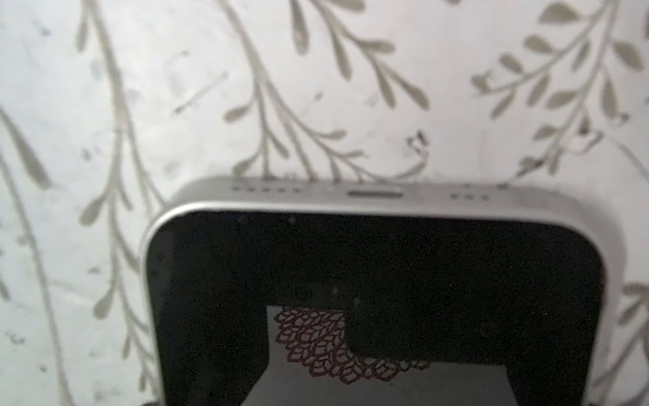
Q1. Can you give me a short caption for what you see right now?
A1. A phone with a dark, reflective screen on a white surface with a leafy print.

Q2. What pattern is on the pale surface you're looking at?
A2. It has a pattern of thin, curving stems with small greyish-brown leaves.

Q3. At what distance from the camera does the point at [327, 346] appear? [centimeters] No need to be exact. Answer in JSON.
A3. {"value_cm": 9}

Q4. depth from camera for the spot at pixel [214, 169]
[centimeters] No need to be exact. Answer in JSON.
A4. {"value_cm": 8}

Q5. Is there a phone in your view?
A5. Yes, there's a phone with a pale frame in view.

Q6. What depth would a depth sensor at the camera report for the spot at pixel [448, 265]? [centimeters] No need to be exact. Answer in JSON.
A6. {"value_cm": 8}

